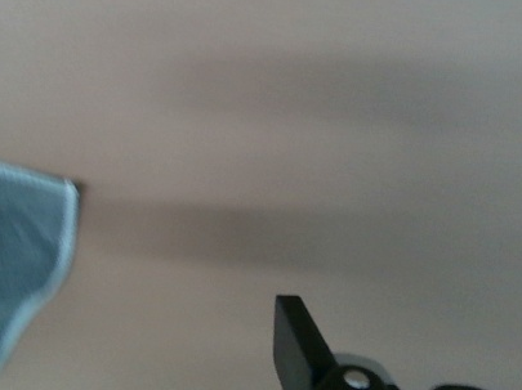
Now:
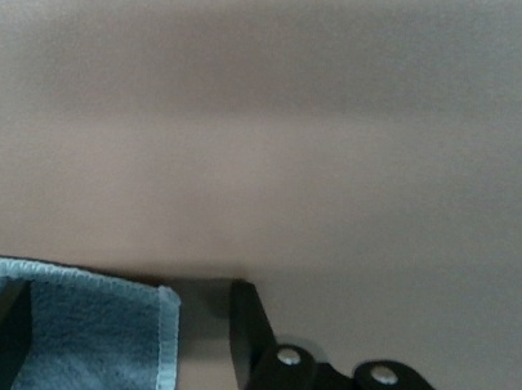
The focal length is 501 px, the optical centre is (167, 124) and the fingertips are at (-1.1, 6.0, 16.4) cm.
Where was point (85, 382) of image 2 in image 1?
[19, 235]
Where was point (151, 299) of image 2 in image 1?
[60, 190]
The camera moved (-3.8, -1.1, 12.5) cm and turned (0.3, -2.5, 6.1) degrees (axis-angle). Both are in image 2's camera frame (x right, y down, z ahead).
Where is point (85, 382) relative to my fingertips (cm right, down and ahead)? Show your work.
Match in image 1: (19, 235)
Lens distortion: small
With the camera's turn undone = (19, 235) rotated by (-0.3, 2.5, -6.1) degrees = (55, 250)
Shift in y = 250 - 382 = -132 px
Pixels from centre = 250 - 124 = 126 px
Depth = (focal length * move down - pixels from centre * move ahead) / shift = (501 * (-1.1) - 126 * 12.5) / (-132) = (-551.1 - 1575) / (-132) = -2126.1 / (-132) = 16.1 cm
Right of the camera = (x - centre x) * depth / focal length = (85 - 167) * 16.1 / 501 = -2.6 cm
Down from the camera = (y - centre y) * depth / focal length = (382 - 124) * 16.1 / 501 = 8.3 cm
Offset = (right, down, depth) - fingertips = (-2.6, 8.3, 16.1) - (-1.1, 6.0, 16.4) = (-1.5, 2.3, -0.3) cm
Would the fingertips close on that exact spot? no
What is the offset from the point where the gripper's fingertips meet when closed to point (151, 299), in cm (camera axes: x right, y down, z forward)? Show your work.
Match in image 1: (60, 190)
Lens distortion: small
With the camera's turn undone = (60, 190) rotated by (-0.3, 2.5, -6.1) degrees = (90, 202)
Shift in y = 202 - 299 = -97 px
Pixels from centre = 202 - 124 = 78 px
Depth = (focal length * move down - pixels from centre * move ahead) / shift = (501 * (-1.1) - 78 * 12.5) / (-97) = (-551.1 - 975) / (-97) = -1526.1 / (-97) = 15.7 cm
Right of the camera = (x - centre x) * depth / focal length = (151 - 167) * 15.7 / 501 = -0.5 cm
Down from the camera = (y - centre y) * depth / focal length = (299 - 124) * 15.7 / 501 = 5.5 cm
Offset = (right, down, depth) - fingertips = (-0.5, 5.5, 15.7) - (-1.1, 6.0, 16.4) = (0.6, -0.5, -0.7) cm
Would the fingertips close on that exact spot? yes
